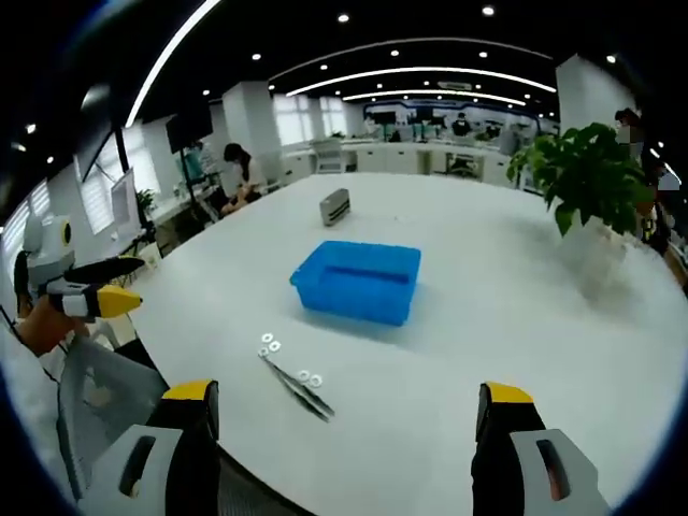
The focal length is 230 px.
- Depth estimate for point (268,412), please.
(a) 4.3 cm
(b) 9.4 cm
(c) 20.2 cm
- c
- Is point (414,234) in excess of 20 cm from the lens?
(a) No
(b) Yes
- b
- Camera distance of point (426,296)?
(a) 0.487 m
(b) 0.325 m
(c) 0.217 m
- b
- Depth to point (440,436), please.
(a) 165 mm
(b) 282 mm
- a
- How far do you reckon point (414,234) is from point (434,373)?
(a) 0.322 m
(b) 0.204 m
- a
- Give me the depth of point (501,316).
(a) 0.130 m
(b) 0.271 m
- b
